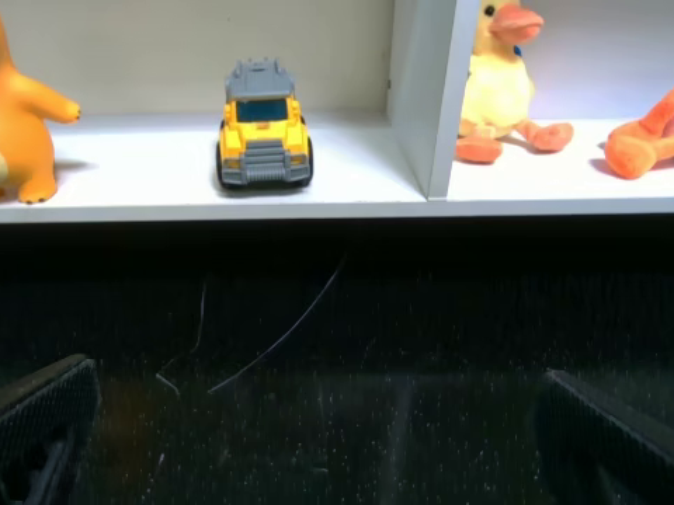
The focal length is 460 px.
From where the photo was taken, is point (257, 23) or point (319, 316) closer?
point (319, 316)

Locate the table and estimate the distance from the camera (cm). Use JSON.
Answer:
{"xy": [302, 323], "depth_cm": 33.8}

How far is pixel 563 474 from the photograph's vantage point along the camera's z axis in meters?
0.090

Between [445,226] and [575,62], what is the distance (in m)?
0.176

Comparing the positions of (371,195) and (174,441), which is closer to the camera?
(174,441)

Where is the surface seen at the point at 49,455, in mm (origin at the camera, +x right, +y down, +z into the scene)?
(-55, 39, 81)

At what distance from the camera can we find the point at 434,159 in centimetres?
29.0

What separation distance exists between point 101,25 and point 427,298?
378 millimetres

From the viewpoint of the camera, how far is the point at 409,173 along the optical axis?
13.08 inches

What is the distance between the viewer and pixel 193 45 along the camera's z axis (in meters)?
0.413

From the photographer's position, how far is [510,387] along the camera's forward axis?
0.296 m

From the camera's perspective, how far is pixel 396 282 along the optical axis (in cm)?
38.3

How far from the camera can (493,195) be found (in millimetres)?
301

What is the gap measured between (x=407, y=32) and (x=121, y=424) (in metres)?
0.344

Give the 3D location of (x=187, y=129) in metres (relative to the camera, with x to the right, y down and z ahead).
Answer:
(-0.137, -0.112, 0.404)

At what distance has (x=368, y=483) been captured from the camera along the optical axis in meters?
0.238

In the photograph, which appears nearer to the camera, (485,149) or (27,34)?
(485,149)

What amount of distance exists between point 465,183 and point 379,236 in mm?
137
